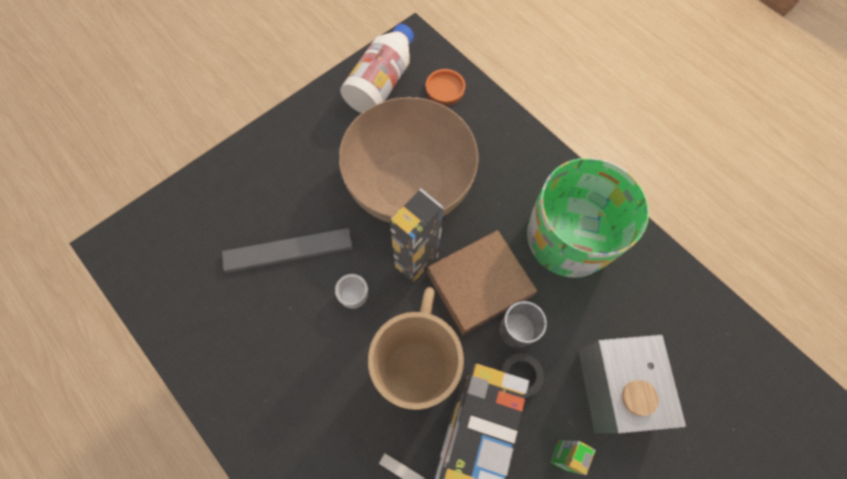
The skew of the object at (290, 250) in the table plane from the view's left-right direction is 12°.
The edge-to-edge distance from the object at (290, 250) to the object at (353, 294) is 4 cm.
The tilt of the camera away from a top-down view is 21°.
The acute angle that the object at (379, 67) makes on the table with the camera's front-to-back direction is 25°.
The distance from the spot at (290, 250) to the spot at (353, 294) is 10 cm.
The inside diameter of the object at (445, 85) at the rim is 5 cm.
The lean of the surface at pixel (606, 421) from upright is 0°.
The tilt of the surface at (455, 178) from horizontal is 40°.
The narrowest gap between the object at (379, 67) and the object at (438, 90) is 3 cm.
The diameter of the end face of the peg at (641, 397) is 3 cm.
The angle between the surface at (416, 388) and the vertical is 90°.
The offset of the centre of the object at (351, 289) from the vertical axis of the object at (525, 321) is 20 cm.
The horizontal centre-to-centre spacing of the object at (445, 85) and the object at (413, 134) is 16 cm.
